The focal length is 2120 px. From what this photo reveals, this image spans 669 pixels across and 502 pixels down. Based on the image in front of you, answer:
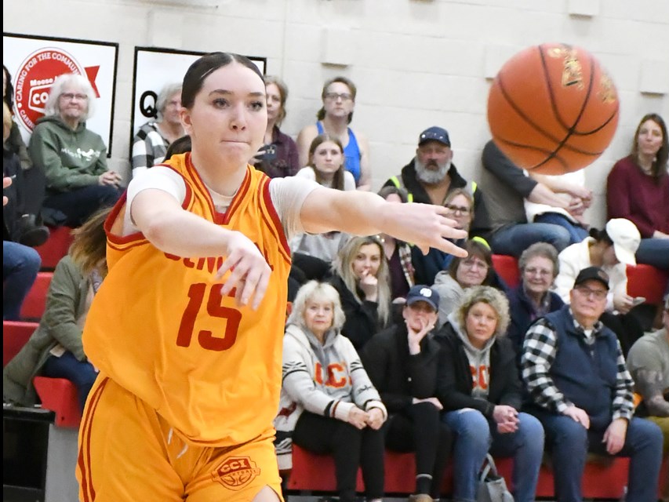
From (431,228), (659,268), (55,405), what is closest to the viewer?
(431,228)

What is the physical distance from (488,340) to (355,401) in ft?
3.80

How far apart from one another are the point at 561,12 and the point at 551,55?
8.65 metres

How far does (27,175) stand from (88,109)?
1047 mm

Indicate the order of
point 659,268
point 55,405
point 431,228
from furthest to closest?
point 659,268
point 55,405
point 431,228

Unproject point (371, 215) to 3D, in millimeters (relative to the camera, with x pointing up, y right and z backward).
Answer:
(89, 92, -5269)

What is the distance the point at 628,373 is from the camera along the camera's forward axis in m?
12.9

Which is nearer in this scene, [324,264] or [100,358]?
[100,358]

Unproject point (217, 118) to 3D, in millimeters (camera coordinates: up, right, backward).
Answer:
(354, -313, -5673)

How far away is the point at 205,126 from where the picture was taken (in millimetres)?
5696

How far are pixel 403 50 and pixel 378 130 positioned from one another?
2.29 ft

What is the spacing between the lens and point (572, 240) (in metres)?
15.2

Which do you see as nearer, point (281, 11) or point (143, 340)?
point (143, 340)

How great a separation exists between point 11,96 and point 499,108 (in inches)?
189

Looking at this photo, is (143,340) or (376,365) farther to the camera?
(376,365)

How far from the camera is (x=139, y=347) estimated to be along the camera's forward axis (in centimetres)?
559

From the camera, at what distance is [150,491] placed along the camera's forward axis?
5481 mm

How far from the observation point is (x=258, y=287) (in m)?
4.56

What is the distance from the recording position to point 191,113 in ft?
19.1

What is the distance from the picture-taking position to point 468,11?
17.0m

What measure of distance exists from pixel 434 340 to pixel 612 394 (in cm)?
134

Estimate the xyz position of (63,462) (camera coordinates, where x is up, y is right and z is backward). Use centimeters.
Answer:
(-116, -149, -1164)

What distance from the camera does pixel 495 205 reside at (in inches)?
658
